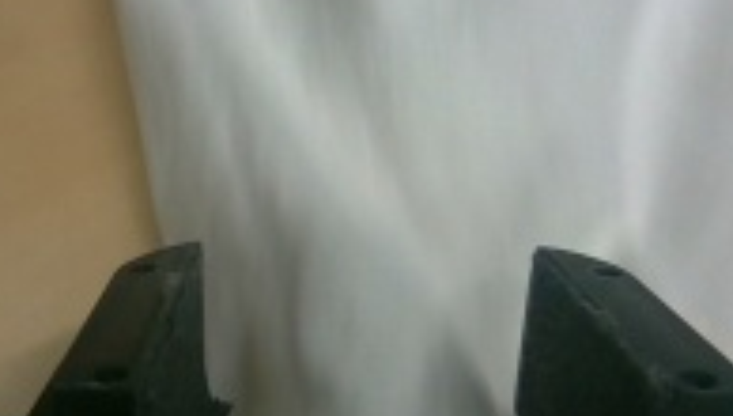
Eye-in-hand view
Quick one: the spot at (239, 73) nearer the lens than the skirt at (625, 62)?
Yes
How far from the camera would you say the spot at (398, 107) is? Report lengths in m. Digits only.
0.134
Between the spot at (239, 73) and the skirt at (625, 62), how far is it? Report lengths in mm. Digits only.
81
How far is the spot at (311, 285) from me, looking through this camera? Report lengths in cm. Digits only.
10.7
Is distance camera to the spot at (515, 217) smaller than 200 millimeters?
Yes
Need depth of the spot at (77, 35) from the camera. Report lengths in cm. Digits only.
16.1
